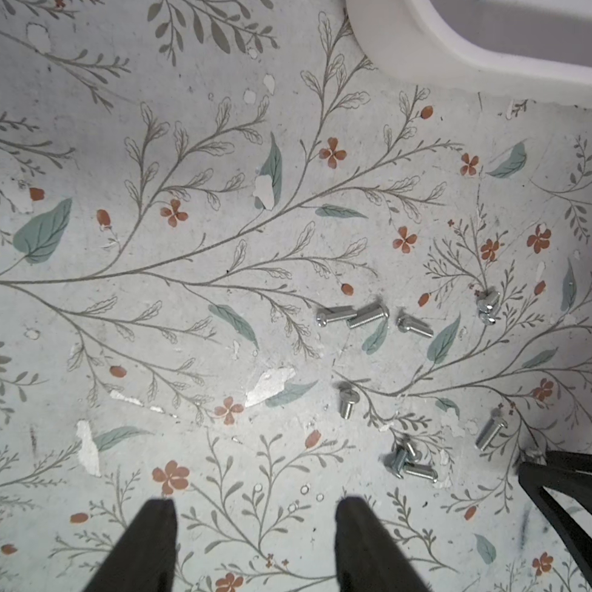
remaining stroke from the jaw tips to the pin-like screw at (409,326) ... 0.134 m.
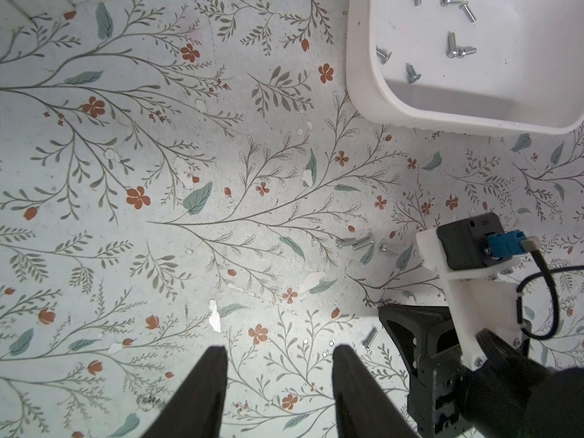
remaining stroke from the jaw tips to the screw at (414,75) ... 0.234 m.
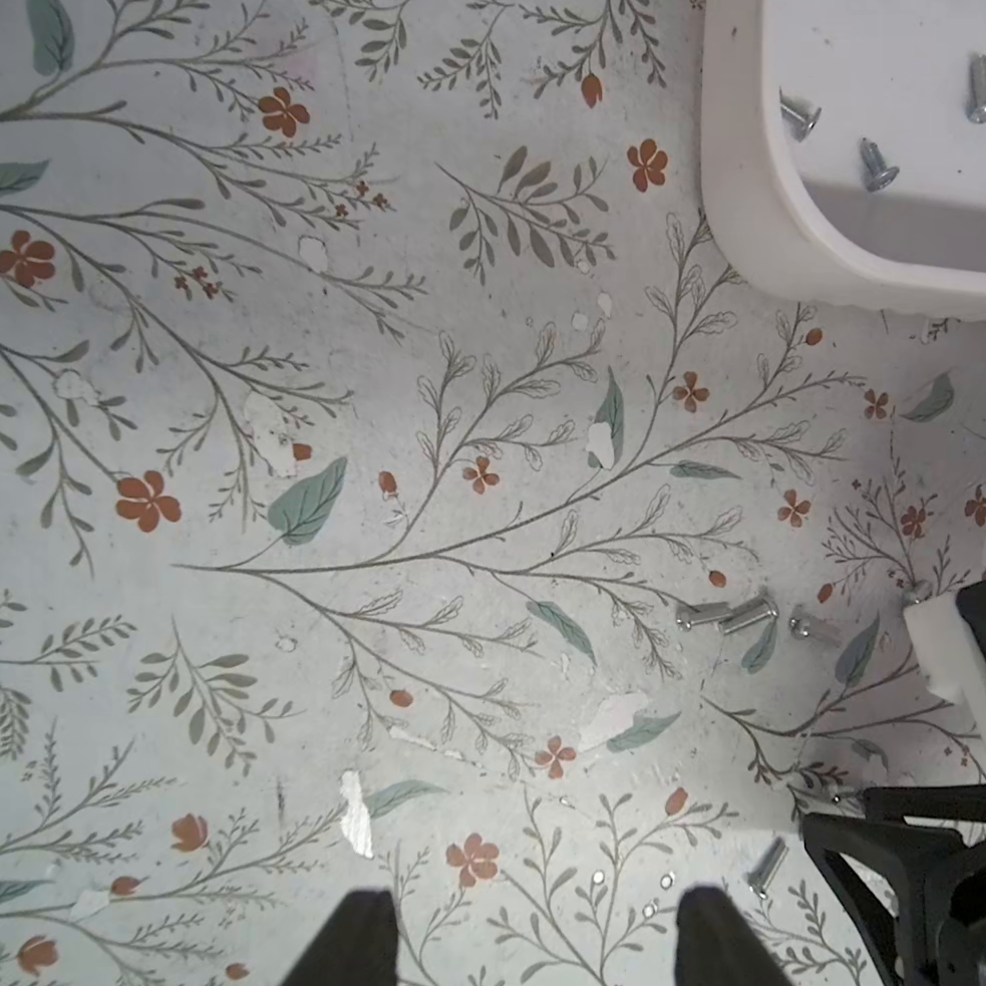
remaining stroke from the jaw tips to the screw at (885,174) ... 0.228 m.
